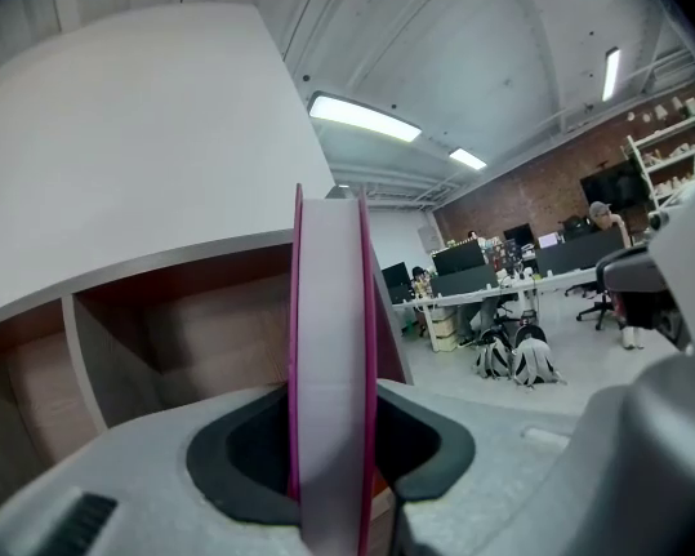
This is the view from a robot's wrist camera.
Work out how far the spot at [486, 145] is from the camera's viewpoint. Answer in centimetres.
~287 centimetres
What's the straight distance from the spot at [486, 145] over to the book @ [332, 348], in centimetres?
~458 centimetres
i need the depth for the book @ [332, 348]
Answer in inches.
~3 inches
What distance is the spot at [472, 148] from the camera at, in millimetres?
~2955 millimetres
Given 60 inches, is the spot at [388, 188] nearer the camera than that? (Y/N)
N
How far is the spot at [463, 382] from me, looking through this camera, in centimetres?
~164 centimetres
